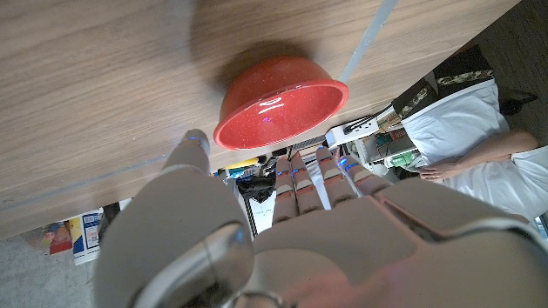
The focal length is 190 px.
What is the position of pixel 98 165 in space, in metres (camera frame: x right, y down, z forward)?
(-0.291, 0.018, 0.316)

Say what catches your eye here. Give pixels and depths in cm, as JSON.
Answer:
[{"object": "bowl", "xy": [280, 103], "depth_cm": 29.0}]

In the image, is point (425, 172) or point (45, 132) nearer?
point (45, 132)

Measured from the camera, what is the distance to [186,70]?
0.184m

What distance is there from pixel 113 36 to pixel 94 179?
355mm

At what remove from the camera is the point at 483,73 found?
3.387 ft

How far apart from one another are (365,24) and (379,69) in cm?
13.3

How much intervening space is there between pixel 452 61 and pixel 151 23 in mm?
1509

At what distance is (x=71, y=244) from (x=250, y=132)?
3.859 feet

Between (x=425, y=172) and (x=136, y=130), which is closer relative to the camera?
(x=136, y=130)

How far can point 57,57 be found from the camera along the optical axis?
0.134 m

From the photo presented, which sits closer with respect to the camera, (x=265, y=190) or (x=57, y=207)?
(x=57, y=207)

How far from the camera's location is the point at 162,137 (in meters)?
0.294

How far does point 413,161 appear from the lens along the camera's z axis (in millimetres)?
1607

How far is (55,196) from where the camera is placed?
15.20 inches

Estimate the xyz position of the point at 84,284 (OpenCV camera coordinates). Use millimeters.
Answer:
(-1013, 647, 1000)

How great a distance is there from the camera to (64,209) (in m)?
0.499

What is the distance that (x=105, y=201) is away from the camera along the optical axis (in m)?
0.563
